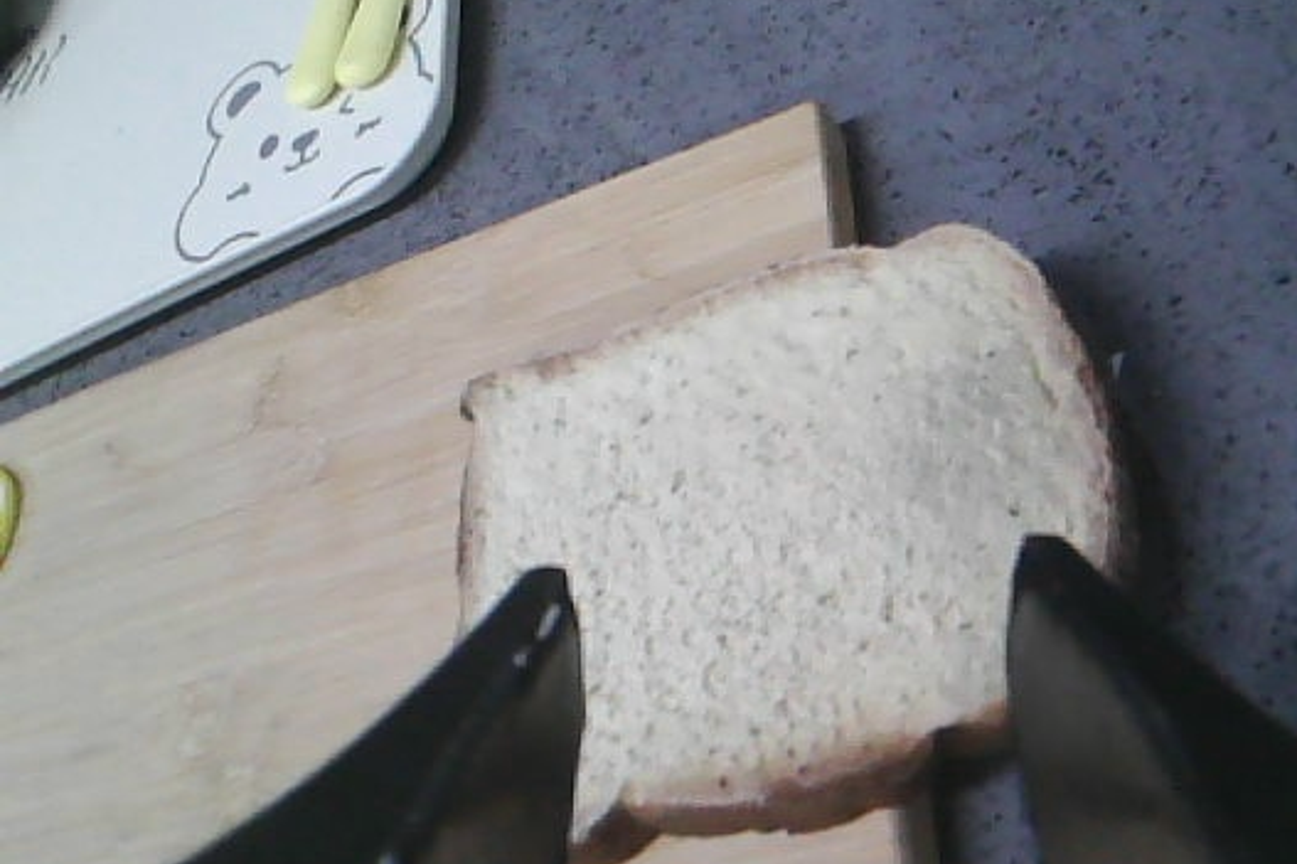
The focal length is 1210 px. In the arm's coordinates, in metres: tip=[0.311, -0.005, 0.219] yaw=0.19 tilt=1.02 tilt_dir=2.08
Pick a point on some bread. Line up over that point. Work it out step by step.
Bread: at (783, 486)
Spot straight below the gripper: (1128, 841)
Offset right in the picture ~ -0.046 m
Offset up in the picture ~ 0.060 m
Picture right, in the arm's axes = (cos(yaw), sin(yaw)) = (cos(0.19), sin(0.19)) = (0.982, 0.189)
Picture up, in the arm's axes = (-sin(yaw), cos(yaw)) = (-0.189, 0.982)
Move = offset right * picture right + offset up * picture up = -0.046 * (0.982, 0.189) + 0.060 * (-0.189, 0.982) = (-0.057, 0.050) m
Target = tip + move = (0.311, -0.005) + (-0.057, 0.050) = (0.254, 0.045) m
Distance to move = sqrt((-0.057)**2 + 0.050**2) = 0.076 m
Lined up already (within 0.02 m)? 0.076 >= 0.02, so no
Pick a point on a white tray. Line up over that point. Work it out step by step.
White tray: at (156, 173)
Spot straight below the gripper: (1128, 841)
Offset right in the picture ~ -0.318 m
Offset up in the picture ~ 0.258 m
Picture right, in the arm's axes = (cos(yaw), sin(yaw)) = (cos(0.19), sin(0.19)) = (0.982, 0.189)
Picture up, in the arm's axes = (-sin(yaw), cos(yaw)) = (-0.189, 0.982)
Move = offset right * picture right + offset up * picture up = -0.318 * (0.982, 0.189) + 0.258 * (-0.189, 0.982) = (-0.361, 0.193) m
Target = tip + move = (0.311, -0.005) + (-0.361, 0.193) = (-0.050, 0.188) m
Distance to move = sqrt((-0.361)**2 + 0.193**2) = 0.409 m
Lined up already (within 0.02 m)? 0.409 >= 0.02, so no
